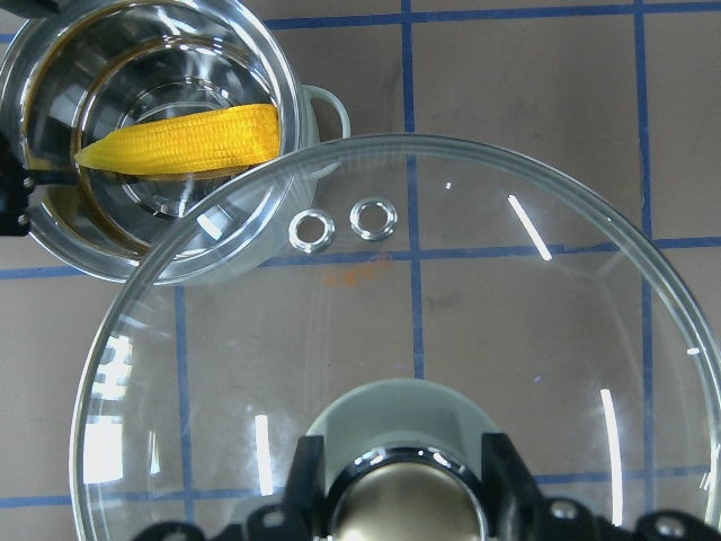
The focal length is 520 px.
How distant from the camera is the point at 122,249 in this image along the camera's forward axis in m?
0.43

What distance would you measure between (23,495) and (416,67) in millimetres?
595

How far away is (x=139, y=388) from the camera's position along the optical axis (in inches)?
8.17

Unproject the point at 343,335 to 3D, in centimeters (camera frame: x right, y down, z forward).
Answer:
(-2.2, 6.3, 47.8)

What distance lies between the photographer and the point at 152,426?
0.22m

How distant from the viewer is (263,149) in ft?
1.42

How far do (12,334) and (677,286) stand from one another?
0.59m

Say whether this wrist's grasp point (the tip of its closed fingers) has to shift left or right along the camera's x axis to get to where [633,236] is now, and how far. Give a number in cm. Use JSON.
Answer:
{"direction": "right", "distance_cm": 8.5}

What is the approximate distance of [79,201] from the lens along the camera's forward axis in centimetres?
44.3

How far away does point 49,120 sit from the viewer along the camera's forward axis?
42.5 centimetres

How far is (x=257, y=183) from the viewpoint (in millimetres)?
208

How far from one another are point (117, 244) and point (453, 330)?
1.021 ft

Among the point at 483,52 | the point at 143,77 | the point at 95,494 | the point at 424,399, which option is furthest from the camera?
the point at 483,52

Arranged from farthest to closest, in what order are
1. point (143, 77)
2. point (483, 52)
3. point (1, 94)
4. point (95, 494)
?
point (483, 52) > point (143, 77) > point (1, 94) > point (95, 494)

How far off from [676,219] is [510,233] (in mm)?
178

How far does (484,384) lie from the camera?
0.51 m

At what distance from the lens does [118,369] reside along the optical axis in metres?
0.20

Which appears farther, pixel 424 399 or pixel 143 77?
pixel 143 77

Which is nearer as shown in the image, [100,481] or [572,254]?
[100,481]

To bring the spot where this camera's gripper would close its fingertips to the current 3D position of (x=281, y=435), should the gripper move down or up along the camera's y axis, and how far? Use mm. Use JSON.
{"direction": "down", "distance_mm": 28}

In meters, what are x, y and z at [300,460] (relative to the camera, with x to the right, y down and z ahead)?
(-0.018, 0.052, 0.139)

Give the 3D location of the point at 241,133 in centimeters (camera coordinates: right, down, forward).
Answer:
(-10.3, -10.9, 42.6)

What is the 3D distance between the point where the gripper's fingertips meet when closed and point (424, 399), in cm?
2.3

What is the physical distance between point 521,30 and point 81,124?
1.388 feet

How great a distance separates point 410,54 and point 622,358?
36.6 centimetres

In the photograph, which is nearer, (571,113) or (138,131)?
(138,131)

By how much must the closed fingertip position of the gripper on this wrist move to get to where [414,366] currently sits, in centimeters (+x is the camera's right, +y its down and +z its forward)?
(3.5, 3.8, 35.3)
